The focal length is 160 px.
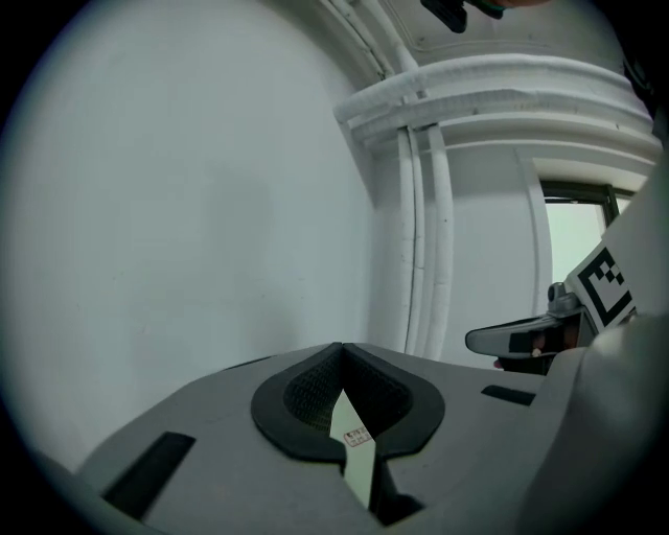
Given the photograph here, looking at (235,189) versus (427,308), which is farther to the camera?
(427,308)

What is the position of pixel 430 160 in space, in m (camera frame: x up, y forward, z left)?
(0.681, 0.808, -0.598)

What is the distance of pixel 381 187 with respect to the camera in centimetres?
108.8

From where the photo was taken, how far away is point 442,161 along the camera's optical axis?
0.649 metres

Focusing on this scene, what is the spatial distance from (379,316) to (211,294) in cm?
97.0

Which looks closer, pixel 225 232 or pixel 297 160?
pixel 225 232

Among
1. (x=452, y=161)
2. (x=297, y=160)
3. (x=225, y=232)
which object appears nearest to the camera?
(x=225, y=232)

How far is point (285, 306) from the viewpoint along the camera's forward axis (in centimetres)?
56.6

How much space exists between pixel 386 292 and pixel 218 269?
0.942 meters

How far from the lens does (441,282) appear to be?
0.638 meters

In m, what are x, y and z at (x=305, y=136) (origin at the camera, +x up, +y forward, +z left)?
(0.595, 0.591, 0.139)

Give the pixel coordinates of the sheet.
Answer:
(352, 440)

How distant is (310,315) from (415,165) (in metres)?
0.955

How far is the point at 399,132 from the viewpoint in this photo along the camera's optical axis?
78.4 cm

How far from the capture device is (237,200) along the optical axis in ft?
1.374

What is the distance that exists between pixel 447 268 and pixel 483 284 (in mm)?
342

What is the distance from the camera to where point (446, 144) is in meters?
0.786

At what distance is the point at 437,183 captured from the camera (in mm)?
671
